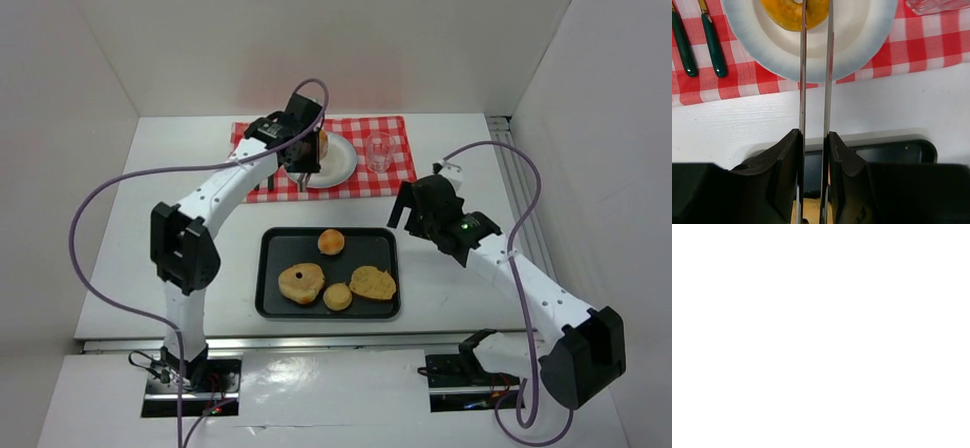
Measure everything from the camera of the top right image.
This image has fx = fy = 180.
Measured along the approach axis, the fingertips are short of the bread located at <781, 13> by 11 centimeters.
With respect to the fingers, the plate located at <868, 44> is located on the right.
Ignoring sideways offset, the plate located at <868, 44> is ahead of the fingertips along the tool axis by 14 centimeters.
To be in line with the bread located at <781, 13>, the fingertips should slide 3 centimeters to the left.
